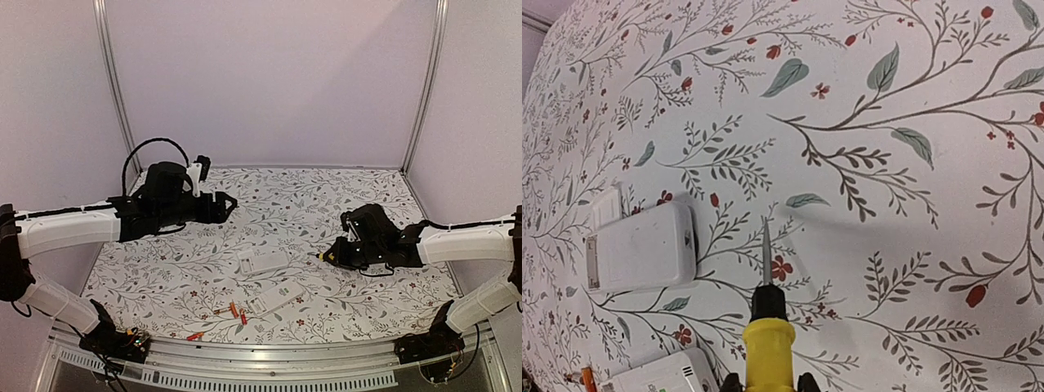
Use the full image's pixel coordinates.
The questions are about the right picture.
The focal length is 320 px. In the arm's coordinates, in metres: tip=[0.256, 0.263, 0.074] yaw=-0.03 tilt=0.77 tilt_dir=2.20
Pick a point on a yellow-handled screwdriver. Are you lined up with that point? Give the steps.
Yellow-handled screwdriver: pixel (766, 337)
Spot straight below the gripper: (770, 386)
Error right in the image ≈ -0.002 m
Error up in the image ≈ 0.016 m
Image right, in the arm's axes = (cos(yaw), sin(yaw)) = (cos(-0.03), sin(-0.03)) = (1.000, -0.030)
Image up, in the arm's axes = (-sin(yaw), cos(yaw)) = (0.030, 1.000)
Move = error right * image right + error up * image up = -0.002 * (1.000, -0.030) + 0.016 * (0.030, 1.000) = (-0.002, 0.016) m
Target = tip + move = (0.256, 0.263) + (-0.002, 0.016) = (0.254, 0.279) m
Distance to move = sqrt((-0.002)^2 + 0.016^2) = 0.016 m
Lined up (within 0.02 m)? 0.016 < 0.02, so yes
